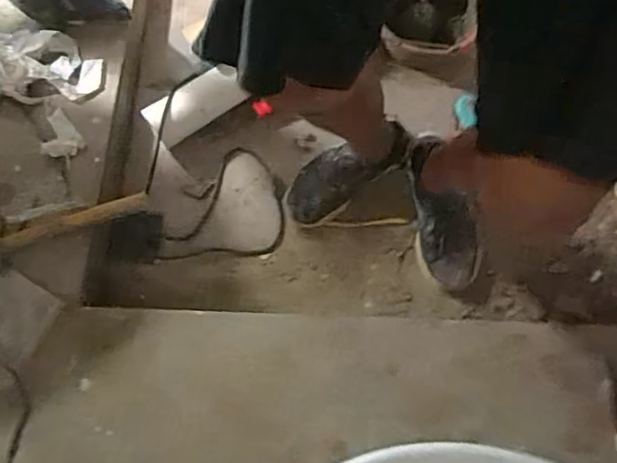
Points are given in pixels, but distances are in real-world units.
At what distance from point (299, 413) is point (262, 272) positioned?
25.9 centimetres

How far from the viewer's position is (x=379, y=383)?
1046mm

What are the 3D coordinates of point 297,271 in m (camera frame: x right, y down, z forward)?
(-0.023, 0.071, 1.125)

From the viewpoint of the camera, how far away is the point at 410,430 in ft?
3.31

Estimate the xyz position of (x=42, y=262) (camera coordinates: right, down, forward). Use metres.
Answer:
(-0.475, 0.051, 1.057)

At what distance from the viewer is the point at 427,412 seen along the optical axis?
1.02 m

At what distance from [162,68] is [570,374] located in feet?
3.36

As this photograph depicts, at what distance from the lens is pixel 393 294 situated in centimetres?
111.4

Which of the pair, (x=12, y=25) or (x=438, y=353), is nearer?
(x=438, y=353)

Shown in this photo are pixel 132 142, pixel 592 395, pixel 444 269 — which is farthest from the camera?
pixel 132 142

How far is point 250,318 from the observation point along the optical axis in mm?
1083

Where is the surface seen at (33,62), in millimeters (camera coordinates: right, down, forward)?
(-555, -340, 1150)

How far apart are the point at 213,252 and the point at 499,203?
55.8 centimetres

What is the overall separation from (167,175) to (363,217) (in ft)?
1.31

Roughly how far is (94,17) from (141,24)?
0.11m

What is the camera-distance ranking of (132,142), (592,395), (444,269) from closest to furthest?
(592,395), (444,269), (132,142)

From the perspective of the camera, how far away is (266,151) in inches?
47.56

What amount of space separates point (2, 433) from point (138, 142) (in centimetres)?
59.3

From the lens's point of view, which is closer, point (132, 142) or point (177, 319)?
point (177, 319)

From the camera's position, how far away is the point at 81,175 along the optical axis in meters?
1.12

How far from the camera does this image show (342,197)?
3.752 feet

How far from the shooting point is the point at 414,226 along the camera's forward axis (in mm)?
1150
